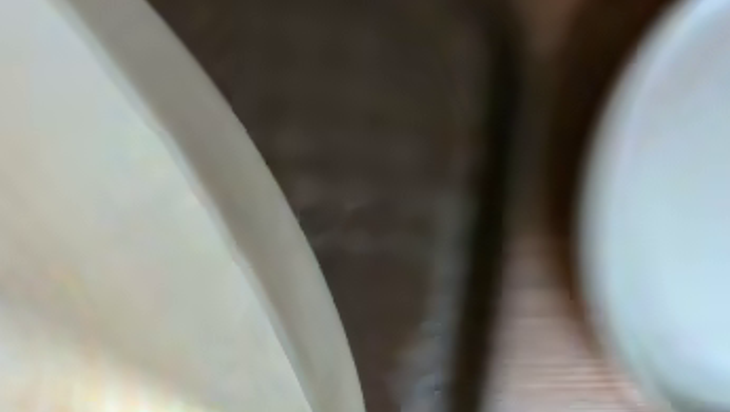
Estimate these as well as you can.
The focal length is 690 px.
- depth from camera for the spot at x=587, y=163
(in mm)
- About 238 millimeters.
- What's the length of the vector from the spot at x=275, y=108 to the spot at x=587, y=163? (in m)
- It's about 0.108 meters.
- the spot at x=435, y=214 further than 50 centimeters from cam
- no
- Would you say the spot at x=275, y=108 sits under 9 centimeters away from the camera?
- no
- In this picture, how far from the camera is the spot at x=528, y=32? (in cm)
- The spot at x=528, y=32 sits about 23.2 centimeters away.
